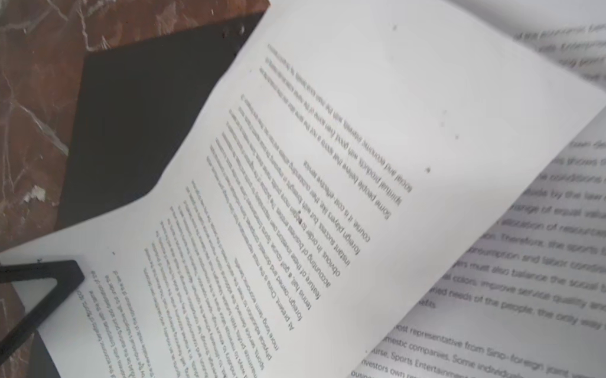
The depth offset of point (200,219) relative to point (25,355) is -11.7cm.
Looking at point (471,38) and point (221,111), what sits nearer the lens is point (471,38).
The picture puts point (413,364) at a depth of 16.5cm.
